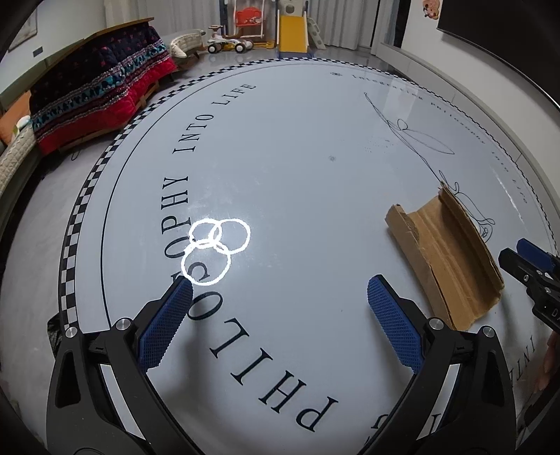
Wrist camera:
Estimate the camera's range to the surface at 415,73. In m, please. 1.267 m
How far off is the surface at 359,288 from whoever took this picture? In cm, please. 12.7 cm
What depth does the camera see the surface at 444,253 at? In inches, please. 5.3 in
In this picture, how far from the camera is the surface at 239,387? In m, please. 0.091 m
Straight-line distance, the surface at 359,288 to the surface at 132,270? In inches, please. 6.1 in
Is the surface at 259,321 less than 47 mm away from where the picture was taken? No
